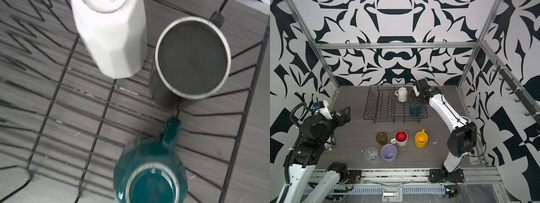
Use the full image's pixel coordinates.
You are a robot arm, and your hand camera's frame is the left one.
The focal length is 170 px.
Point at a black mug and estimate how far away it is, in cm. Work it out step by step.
Pixel: (192, 57)
Endpoints: (153, 58), (230, 71)
Size in the image = √((230 − 153)² + (71 − 58)²) = 78 px
Real size ≈ 8.1 cm
Distance from the camera = focal length × real size / size in the image = 170 × 8.1 / 78 = 17.7 cm
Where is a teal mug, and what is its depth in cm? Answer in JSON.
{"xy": [151, 190], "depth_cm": 14.8}
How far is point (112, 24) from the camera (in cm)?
15.8
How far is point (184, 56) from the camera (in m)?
0.18
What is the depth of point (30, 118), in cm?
27.1
